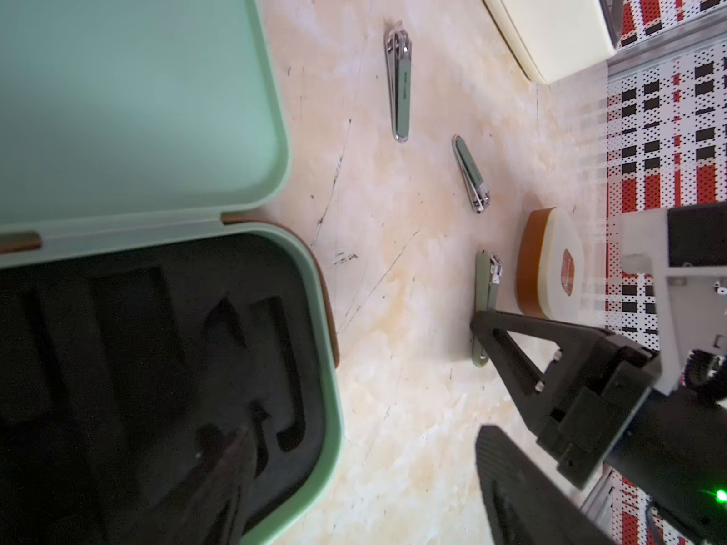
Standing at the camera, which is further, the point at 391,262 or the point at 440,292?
the point at 440,292

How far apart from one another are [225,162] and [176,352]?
0.212 feet

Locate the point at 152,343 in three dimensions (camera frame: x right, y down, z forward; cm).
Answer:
(-6.5, 2.1, 9.4)

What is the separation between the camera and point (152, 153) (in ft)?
0.323

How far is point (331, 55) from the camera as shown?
147mm

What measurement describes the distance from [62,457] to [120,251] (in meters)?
0.053

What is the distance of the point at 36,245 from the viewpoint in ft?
0.242

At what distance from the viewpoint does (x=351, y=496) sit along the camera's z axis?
0.156 m

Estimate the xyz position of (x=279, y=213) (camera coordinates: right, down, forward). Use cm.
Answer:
(-3.6, -2.4, 12.9)

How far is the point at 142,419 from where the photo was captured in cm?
9.2

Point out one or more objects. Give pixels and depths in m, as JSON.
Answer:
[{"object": "mint green case", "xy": [121, 118], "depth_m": 0.093}]

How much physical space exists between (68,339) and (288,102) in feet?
0.360

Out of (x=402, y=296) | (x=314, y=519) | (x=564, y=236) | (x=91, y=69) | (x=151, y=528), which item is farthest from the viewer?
(x=564, y=236)

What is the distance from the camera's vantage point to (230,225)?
0.340 feet

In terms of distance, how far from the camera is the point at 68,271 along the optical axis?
0.264 feet

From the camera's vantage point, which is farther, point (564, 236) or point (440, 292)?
point (564, 236)

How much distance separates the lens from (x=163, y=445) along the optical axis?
9.6 centimetres

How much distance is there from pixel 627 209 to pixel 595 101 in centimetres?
22.3
